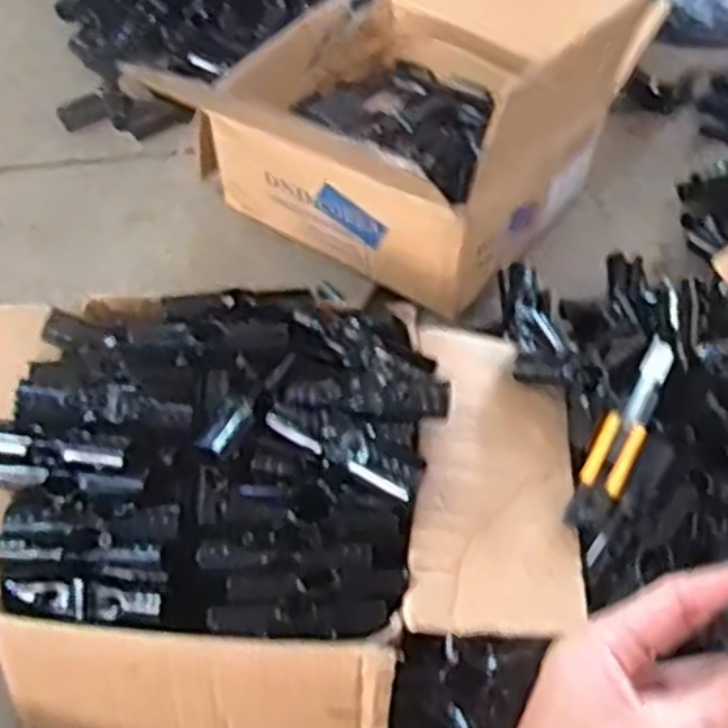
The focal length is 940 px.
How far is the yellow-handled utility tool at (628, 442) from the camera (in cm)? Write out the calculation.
Opposite edges: (664, 339), (580, 528)
Physical span across the line of sight ≈ 17.3 cm
Span in the image = √((664 - 580)² + (528 - 339)²) = 207 px
Distance = focal length × physical span / span in the image = 940 × 17.3 / 207 = 78.6 cm
